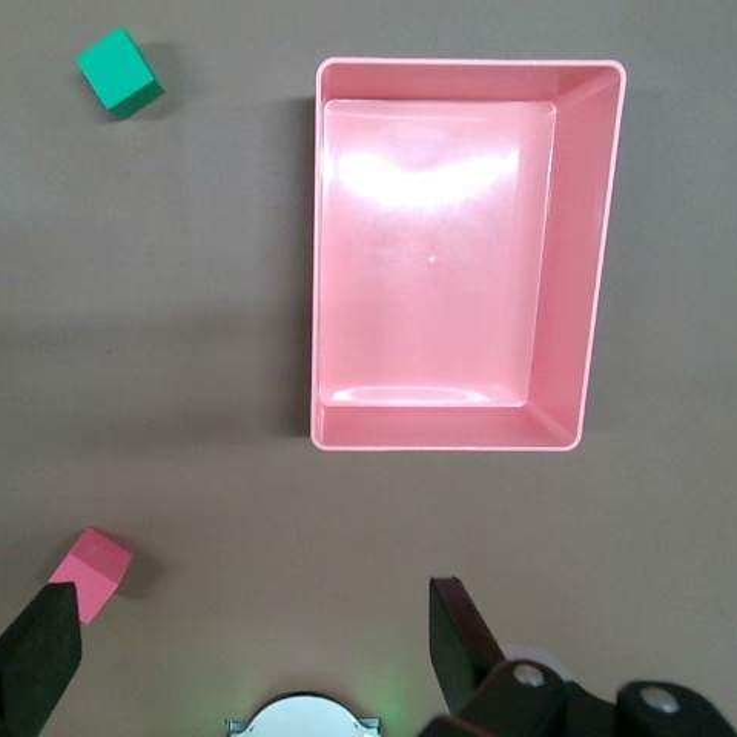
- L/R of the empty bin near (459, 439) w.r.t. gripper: right
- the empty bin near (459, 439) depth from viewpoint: 21.7 inches
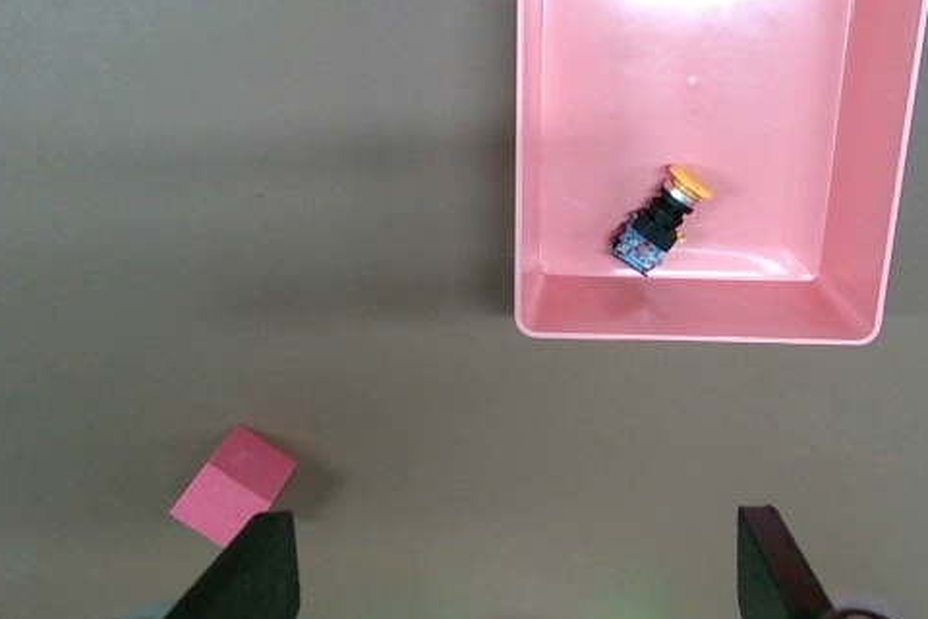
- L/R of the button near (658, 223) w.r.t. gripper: right
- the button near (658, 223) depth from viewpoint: 21.5 inches
